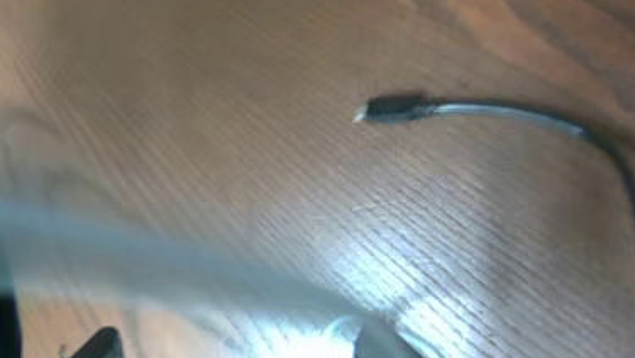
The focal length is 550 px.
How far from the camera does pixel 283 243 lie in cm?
27.4

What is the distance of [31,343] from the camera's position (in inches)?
14.97

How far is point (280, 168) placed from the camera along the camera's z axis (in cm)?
27.8

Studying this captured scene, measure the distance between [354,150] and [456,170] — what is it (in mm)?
46

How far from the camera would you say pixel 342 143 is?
0.261 meters

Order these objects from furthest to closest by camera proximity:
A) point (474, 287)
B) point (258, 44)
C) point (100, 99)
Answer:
point (100, 99)
point (258, 44)
point (474, 287)

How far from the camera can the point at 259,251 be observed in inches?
11.07

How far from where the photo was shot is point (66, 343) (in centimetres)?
35.7

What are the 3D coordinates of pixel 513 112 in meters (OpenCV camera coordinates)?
(0.074, -0.025, 0.226)

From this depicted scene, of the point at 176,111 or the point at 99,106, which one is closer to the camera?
the point at 176,111

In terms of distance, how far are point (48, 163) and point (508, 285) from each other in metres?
0.317

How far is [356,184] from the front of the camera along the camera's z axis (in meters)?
0.257

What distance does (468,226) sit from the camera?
232 millimetres

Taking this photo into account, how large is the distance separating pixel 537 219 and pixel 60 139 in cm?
31.1

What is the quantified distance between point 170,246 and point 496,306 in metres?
0.177

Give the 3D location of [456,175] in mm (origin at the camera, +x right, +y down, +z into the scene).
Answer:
(55, -1, 235)

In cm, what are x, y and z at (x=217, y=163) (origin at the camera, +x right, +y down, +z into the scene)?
(-5.5, -0.8, 29.8)

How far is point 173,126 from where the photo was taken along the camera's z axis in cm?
31.7

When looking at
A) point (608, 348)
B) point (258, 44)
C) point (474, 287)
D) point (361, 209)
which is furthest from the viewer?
point (258, 44)

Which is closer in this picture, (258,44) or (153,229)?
(258,44)

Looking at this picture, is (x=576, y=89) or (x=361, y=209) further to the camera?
(x=361, y=209)

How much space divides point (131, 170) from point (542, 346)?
0.240 metres

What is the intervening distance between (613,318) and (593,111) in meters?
0.072
